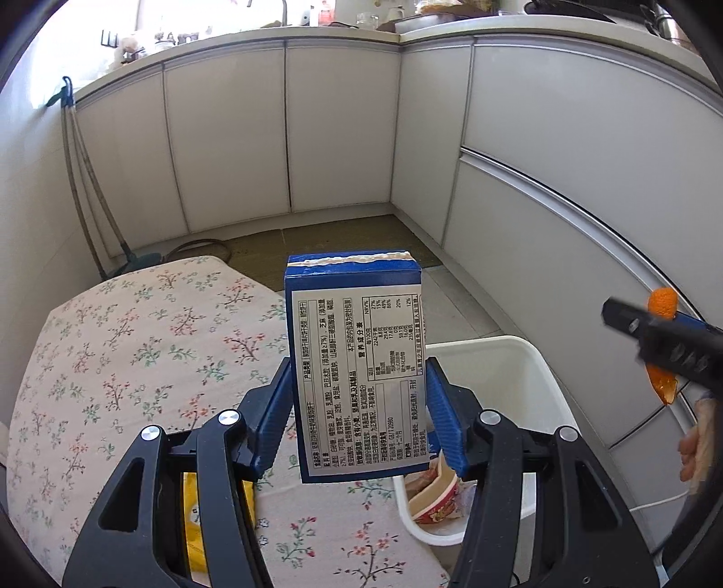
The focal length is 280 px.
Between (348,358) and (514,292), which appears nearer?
(348,358)

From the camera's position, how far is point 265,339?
1.073 feet

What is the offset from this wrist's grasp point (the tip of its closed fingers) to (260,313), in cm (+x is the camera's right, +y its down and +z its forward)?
(-13.9, -1.0, 23.9)

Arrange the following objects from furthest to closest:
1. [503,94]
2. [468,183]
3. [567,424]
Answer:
1. [468,183]
2. [503,94]
3. [567,424]

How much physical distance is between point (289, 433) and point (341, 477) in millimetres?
161

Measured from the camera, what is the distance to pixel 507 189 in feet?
1.72

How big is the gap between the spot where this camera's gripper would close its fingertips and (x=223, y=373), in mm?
226

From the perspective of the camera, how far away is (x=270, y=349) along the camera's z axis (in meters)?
0.32

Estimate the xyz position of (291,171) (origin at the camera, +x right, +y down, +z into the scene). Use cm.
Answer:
(-24.6, -43.7, 89.1)

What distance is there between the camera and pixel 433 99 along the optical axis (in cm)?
65.7

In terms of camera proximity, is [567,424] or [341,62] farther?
[341,62]

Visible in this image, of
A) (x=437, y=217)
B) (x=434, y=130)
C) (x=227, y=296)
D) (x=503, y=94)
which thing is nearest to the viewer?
(x=227, y=296)

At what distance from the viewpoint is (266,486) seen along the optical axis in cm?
19.5

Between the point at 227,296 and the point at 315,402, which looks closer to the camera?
the point at 315,402

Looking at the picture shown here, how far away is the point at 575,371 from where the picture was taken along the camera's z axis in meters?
0.43

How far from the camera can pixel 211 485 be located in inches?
1.82

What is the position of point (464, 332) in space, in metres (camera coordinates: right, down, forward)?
(0.274, 0.098, 0.699)

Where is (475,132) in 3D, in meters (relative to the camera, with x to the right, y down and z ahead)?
(0.280, -0.400, 0.558)

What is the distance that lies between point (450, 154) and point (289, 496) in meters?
0.81

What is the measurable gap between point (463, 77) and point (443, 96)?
4.10 inches

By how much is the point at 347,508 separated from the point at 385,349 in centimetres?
17.8

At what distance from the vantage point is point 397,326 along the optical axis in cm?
10.8

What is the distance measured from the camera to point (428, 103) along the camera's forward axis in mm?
685

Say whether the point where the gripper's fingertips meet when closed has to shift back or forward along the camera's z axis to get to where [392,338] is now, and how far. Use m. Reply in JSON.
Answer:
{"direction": "back", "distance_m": 0.024}

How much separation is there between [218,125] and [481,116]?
30.40 inches

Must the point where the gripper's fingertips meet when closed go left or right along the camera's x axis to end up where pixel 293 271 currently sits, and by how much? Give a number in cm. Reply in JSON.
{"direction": "left", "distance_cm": 2.6}

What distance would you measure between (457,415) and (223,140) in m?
0.97
